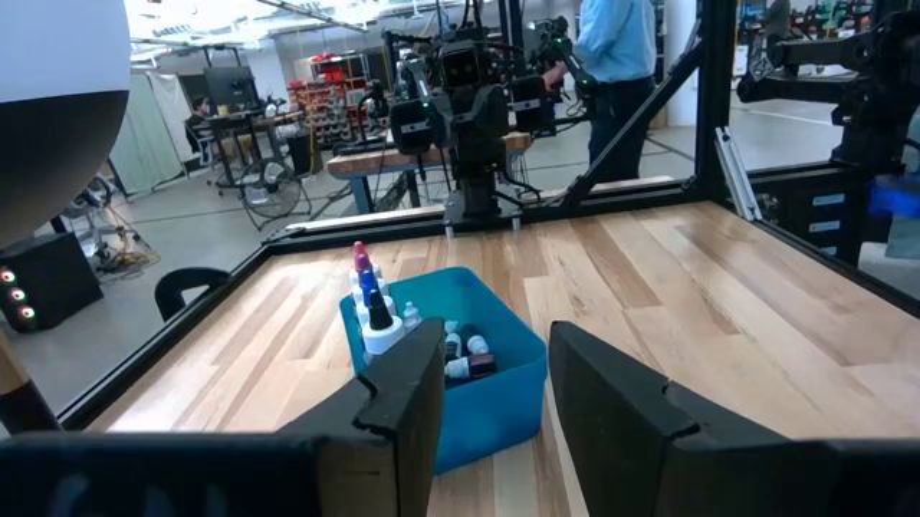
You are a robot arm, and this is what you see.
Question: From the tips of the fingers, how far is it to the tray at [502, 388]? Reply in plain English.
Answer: The gap is 20.3cm.

